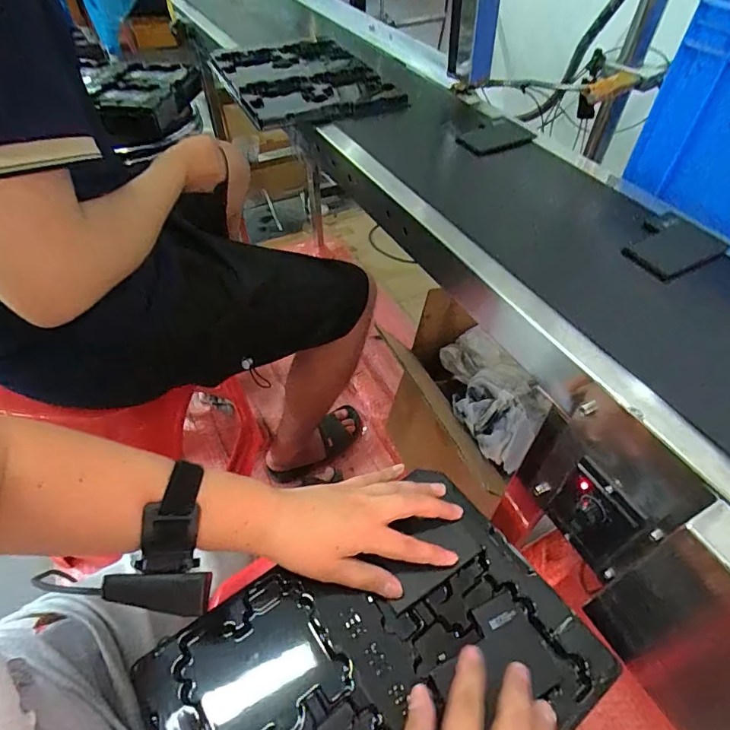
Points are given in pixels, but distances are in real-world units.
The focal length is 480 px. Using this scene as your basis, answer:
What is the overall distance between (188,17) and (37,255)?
0.915 m

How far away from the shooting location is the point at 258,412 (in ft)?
4.087

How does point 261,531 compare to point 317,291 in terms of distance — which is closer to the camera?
point 261,531

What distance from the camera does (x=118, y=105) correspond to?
0.783m

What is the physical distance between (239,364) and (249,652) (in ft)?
1.407

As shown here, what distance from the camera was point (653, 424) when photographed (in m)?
0.314

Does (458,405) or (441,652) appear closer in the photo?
(441,652)

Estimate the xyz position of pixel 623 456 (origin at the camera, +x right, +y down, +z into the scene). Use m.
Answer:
(0.185, 0.065, 0.340)

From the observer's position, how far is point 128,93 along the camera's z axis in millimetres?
840

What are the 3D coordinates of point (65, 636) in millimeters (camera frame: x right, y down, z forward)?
(-251, 228, 400)

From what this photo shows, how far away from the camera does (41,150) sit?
1.068 ft

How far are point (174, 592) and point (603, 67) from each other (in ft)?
3.187

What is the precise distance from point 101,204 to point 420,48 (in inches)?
33.06

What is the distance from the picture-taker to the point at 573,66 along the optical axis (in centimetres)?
102.7

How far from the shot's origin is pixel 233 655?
1.174 ft

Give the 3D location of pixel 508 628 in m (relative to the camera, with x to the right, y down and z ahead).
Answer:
(0.111, 0.204, 0.368)

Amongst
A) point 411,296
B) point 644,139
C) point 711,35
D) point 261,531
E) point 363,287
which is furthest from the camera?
point 411,296

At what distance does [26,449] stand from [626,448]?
0.388 meters

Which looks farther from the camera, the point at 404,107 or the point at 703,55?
the point at 404,107

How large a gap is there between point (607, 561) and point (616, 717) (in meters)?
0.634

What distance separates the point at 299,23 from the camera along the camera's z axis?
1.191 meters

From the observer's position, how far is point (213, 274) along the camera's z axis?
65.1 cm

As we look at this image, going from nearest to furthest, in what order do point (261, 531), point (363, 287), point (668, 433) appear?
point (668, 433), point (261, 531), point (363, 287)
